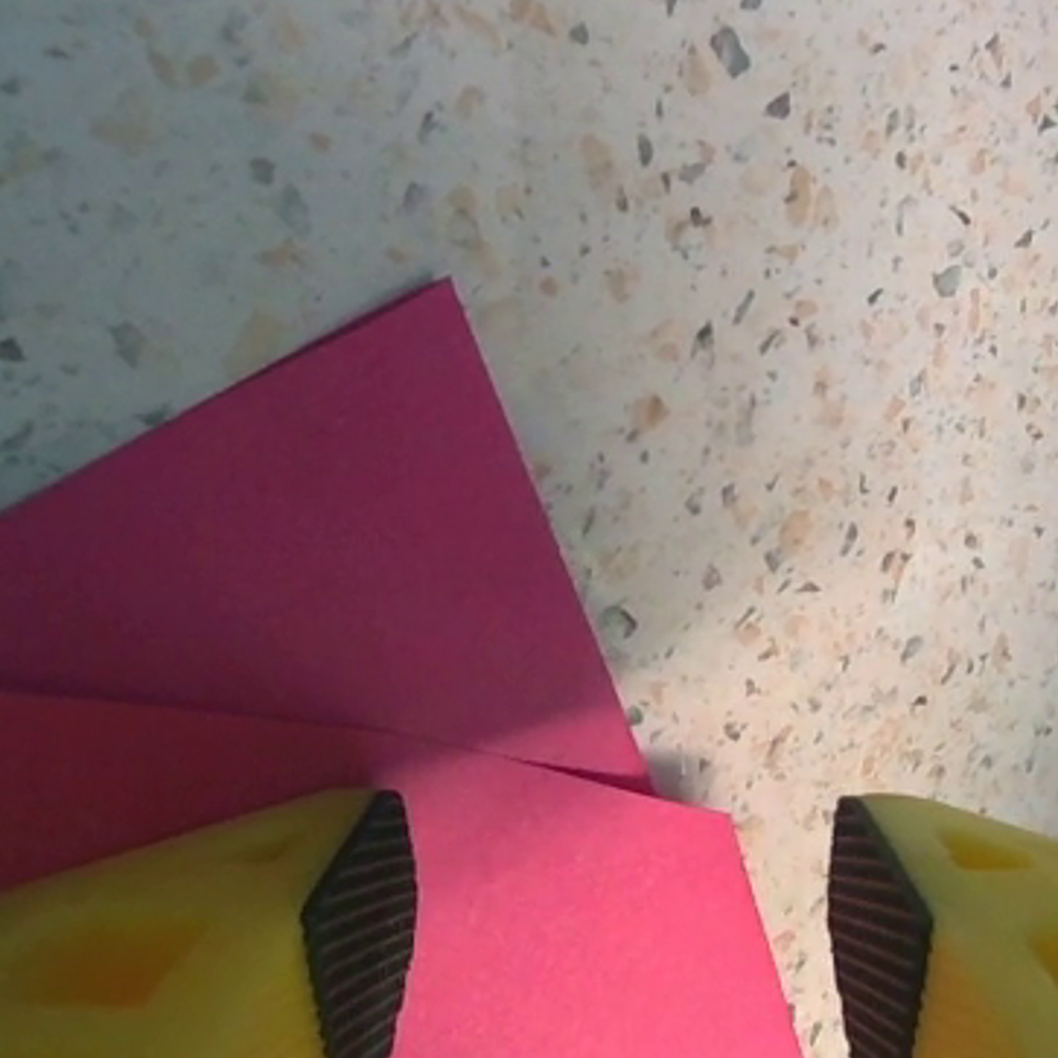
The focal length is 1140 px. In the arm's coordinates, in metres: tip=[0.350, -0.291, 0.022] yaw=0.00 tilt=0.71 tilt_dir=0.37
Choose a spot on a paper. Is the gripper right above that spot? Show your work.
Paper: pixel (590, 983)
Where the gripper would land: (551, 796)
Error right in the image ≈ 0.004 m
Error up in the image ≈ -0.022 m
Image right, in the arm's axes = (cos(yaw), sin(yaw)) = (cos(0.00), sin(0.00)) = (1.000, 0.000)
Image up, in the arm's axes = (-sin(yaw), cos(yaw)) = (0.000, 1.000)
Move = error right × image right + error up × image up = 0.004 × (1.000, 0.000) + (-0.022) × (0.000, 1.000) = (0.004, -0.022) m
Goal = tip + move = (0.350, -0.291) + (0.004, -0.022) = (0.354, -0.313) m
Distance to move = √(0.004² + (-0.022)²) = 0.022 m
Lined up (within 0.02 m)? 0.022 ≥ 0.02, so no
